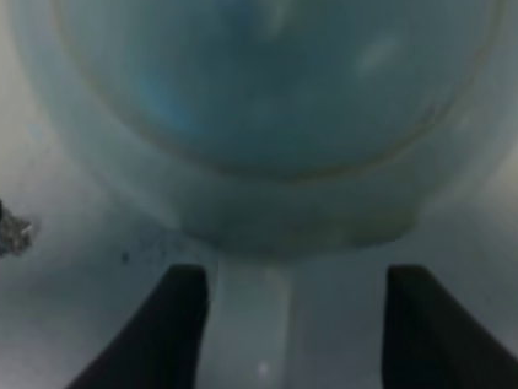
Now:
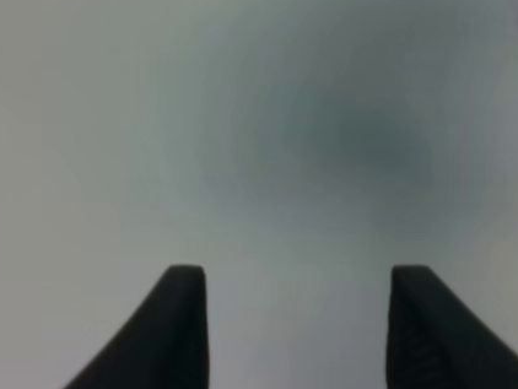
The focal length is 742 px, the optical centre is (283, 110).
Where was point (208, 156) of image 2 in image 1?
out of view
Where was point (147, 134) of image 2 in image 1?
out of view
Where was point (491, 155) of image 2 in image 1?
out of view
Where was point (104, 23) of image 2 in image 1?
out of view
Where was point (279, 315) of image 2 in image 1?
out of view
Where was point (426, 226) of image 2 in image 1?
out of view
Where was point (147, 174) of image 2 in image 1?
out of view
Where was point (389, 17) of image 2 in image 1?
out of view
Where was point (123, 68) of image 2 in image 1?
out of view
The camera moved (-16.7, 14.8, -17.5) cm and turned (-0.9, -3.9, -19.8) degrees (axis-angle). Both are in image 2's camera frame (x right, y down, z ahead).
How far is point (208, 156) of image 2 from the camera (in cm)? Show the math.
Same point in image 1: out of view, so can't triangulate
Estimated depth ≈ 35.2 cm
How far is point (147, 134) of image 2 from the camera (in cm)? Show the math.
Same point in image 1: out of view, so can't triangulate
Estimated depth ≈ 35.6 cm
